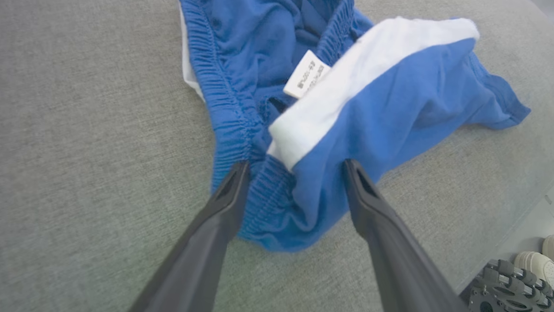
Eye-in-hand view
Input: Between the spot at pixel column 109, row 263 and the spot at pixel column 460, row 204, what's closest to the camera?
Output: The spot at pixel column 109, row 263.
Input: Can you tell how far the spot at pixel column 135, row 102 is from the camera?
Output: 0.136 metres.
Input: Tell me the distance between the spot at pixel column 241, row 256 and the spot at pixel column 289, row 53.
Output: 0.117 metres.
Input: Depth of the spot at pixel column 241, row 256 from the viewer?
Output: 0.123 metres.
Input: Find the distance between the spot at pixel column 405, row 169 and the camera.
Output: 0.162 metres.
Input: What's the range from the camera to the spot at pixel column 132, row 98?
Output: 0.136 metres.
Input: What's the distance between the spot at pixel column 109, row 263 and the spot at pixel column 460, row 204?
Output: 0.217 metres.
